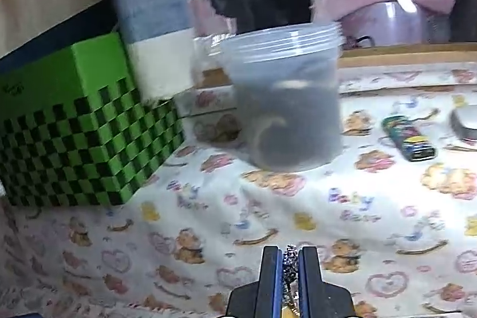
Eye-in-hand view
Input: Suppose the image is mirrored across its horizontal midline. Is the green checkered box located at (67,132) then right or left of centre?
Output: left
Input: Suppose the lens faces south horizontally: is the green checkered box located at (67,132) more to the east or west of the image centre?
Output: east
